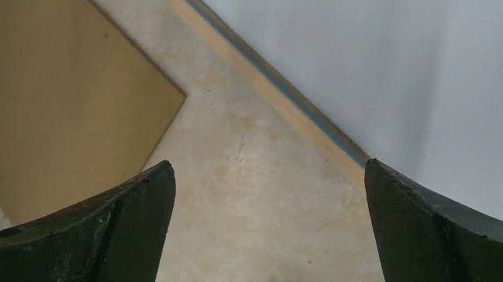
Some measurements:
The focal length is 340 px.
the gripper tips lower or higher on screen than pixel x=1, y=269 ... Higher.
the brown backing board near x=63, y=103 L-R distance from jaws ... 236 mm left.
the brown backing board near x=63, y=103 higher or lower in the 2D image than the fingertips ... Higher.
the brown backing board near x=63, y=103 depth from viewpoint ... 377 mm.
